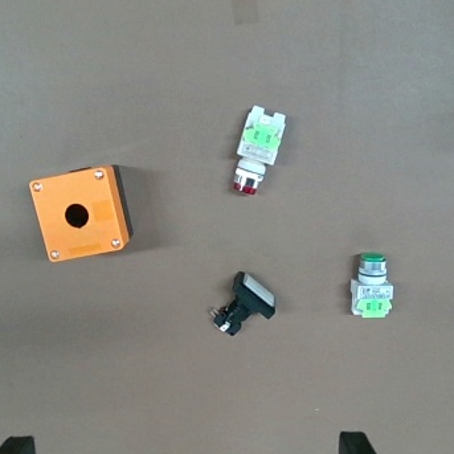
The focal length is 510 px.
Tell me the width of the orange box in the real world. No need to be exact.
Approx. 0.08m
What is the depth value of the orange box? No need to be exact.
Approx. 0.47m
